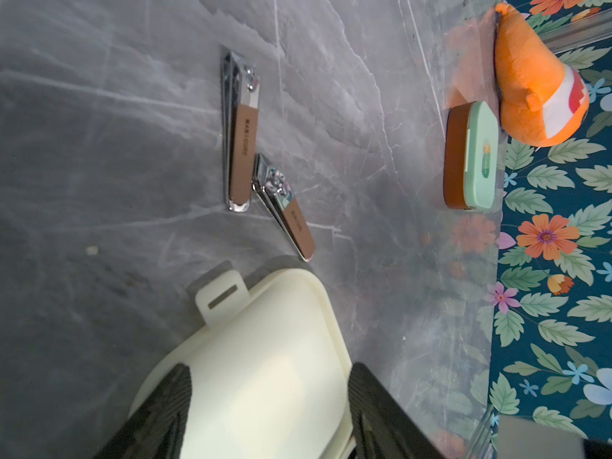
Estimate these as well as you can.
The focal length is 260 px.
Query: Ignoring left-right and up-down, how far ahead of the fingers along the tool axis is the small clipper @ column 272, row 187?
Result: 5.5 centimetres
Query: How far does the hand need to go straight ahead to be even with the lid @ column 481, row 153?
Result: 22.8 centimetres
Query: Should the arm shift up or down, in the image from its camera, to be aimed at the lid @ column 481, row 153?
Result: Up
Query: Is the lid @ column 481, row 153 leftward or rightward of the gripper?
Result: Right
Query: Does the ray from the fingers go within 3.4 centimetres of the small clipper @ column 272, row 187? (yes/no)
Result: No
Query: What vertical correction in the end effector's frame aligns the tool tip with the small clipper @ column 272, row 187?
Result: Up 5.1 centimetres
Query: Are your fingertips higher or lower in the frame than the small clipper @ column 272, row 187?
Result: Lower
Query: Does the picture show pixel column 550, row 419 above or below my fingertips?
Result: Below
